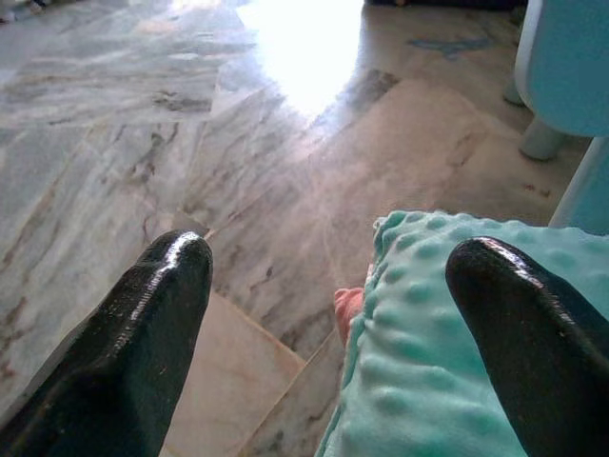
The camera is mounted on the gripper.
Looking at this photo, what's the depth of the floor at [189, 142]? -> 101.2 centimetres
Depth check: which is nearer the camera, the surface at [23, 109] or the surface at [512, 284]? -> the surface at [512, 284]
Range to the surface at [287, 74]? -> 124.7 centimetres
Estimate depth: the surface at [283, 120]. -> 107.2 centimetres
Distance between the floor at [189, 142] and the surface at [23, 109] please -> 57.5 centimetres
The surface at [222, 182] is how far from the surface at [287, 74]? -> 53.3 centimetres
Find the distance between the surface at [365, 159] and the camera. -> 95.3 centimetres
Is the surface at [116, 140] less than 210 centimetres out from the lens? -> yes
